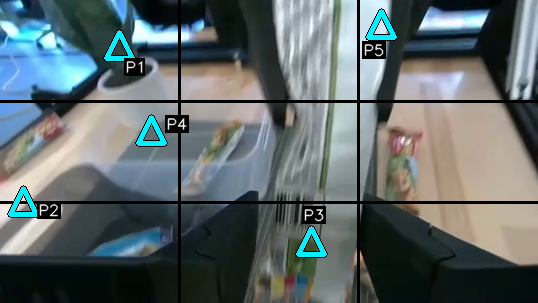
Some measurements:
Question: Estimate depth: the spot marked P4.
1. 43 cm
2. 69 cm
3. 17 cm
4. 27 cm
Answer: 1.

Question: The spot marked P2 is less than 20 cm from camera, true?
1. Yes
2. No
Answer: 2.

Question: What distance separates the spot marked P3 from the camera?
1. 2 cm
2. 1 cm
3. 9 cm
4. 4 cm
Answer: 3.

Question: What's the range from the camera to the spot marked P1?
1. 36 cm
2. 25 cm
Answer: 1.

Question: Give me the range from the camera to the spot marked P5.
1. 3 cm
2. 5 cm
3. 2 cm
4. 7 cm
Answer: 4.

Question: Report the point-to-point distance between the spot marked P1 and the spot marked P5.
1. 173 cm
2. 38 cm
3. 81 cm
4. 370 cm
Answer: 2.

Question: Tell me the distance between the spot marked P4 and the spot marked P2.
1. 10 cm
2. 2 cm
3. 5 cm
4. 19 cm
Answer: 4.

